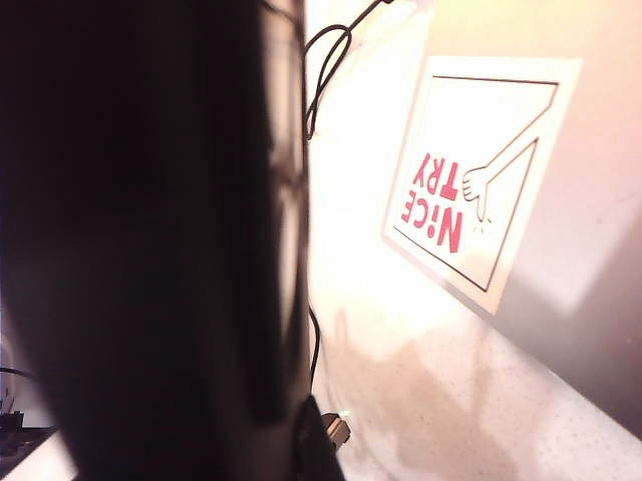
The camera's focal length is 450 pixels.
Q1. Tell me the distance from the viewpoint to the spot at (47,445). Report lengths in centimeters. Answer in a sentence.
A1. The spot at (47,445) sits 14.6 cm from the camera.

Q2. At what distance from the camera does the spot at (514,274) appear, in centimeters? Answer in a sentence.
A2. Looking through the camera, the spot at (514,274) is about 16.2 cm away.

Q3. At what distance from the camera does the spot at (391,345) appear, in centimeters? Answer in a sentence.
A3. From the lens, the spot at (391,345) is about 27.7 cm away.

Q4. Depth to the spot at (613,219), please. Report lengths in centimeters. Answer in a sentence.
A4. Along the camera's viewing axis, the spot at (613,219) is 12.9 cm out.

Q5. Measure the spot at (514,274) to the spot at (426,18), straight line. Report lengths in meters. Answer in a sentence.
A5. As the crow flies, the spot at (514,274) to the spot at (426,18) is 0.172 m.

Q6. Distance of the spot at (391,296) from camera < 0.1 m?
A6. No

